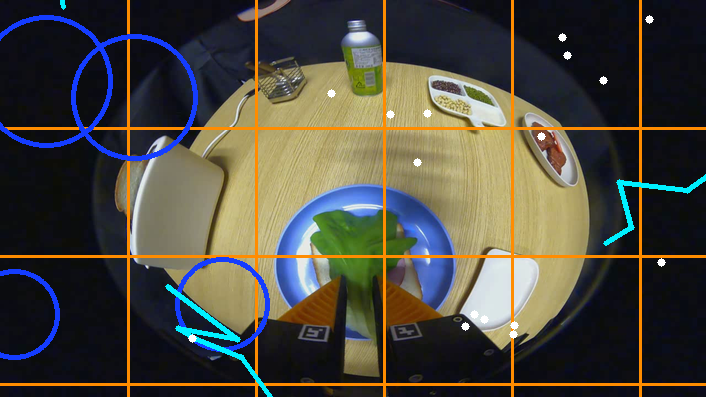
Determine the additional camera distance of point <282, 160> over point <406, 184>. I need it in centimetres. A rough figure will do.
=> Around 4 centimeters.
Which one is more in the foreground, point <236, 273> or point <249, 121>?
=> Point <236, 273>.
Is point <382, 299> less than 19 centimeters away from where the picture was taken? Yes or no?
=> Yes.
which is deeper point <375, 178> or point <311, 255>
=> Point <375, 178>.
